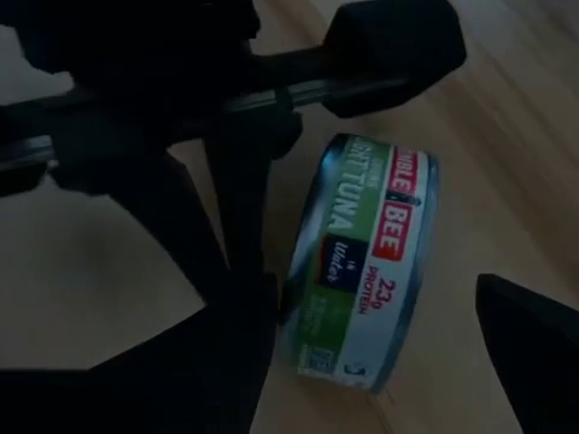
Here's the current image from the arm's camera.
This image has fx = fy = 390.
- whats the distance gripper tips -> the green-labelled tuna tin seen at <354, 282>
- 0.7cm
